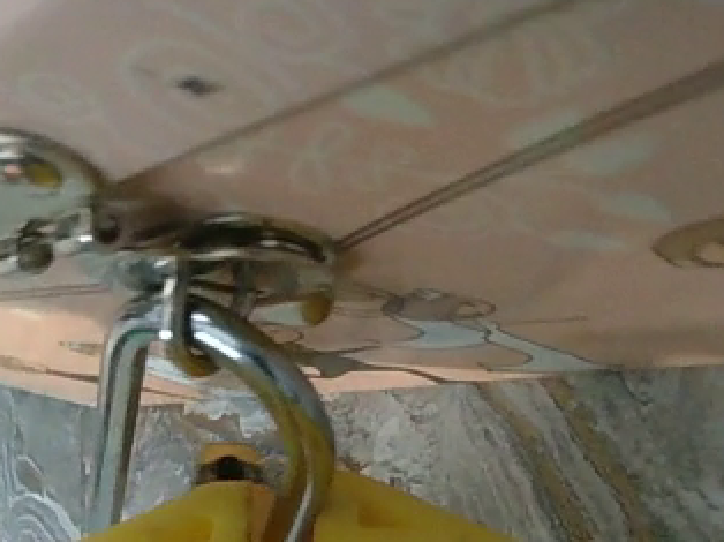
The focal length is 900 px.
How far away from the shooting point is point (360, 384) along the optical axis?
0.423 feet

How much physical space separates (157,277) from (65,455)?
0.422 ft

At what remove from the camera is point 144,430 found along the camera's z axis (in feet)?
0.568

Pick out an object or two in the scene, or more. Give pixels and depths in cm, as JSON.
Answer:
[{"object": "padlock", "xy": [307, 439], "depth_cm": 8.1}]

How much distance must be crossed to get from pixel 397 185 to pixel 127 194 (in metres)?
0.020

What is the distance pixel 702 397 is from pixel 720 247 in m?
0.037

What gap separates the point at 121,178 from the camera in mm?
62

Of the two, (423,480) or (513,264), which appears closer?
(513,264)

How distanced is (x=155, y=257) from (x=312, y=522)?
0.093 feet

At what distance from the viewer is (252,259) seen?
0.236 ft

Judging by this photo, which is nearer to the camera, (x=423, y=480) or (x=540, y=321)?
(x=540, y=321)

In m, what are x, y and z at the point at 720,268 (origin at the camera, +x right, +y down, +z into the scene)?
(0.028, 0.000, 0.074)

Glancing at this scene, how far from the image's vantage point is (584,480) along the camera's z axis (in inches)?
4.29

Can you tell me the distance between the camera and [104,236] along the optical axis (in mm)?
67

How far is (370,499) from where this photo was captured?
0.087m

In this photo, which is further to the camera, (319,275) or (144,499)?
(144,499)

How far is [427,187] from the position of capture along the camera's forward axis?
0.062 meters

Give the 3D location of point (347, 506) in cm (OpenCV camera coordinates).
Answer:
(-0.2, 2.1, 8.6)
